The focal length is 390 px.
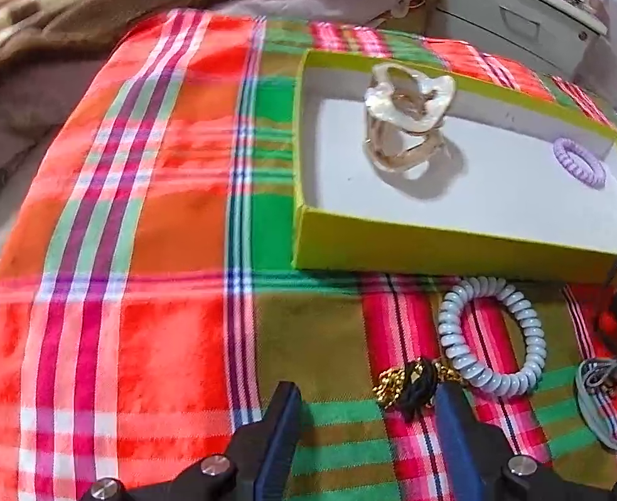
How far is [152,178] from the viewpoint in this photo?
0.182 m

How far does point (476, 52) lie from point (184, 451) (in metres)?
0.410

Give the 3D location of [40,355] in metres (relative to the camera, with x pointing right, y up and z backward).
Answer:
(-0.106, -0.036, -0.119)

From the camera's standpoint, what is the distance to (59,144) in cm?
19.7

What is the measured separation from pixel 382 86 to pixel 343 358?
0.486 ft

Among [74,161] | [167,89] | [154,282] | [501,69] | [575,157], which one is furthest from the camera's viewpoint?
[501,69]

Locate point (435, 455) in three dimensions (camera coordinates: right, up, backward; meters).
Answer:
(0.044, -0.073, -0.118)

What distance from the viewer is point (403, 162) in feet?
0.633

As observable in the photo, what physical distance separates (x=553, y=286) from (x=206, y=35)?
31.6 cm

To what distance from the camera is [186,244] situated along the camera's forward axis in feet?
0.523

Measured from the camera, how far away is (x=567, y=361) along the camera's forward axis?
0.479ft

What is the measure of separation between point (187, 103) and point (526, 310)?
224 mm

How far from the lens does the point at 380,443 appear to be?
119 millimetres

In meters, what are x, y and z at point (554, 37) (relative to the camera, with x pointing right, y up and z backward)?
(0.550, 0.531, -0.677)

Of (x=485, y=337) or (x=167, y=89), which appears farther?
(x=167, y=89)

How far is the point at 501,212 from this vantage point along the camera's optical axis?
19.7 cm

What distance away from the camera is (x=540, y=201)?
211mm

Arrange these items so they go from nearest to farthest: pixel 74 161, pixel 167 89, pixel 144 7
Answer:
pixel 74 161, pixel 167 89, pixel 144 7

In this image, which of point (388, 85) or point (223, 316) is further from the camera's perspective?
point (388, 85)

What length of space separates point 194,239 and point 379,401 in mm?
100

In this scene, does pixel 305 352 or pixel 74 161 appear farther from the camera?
pixel 74 161

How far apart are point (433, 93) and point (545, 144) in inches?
5.26

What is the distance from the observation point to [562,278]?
0.169m
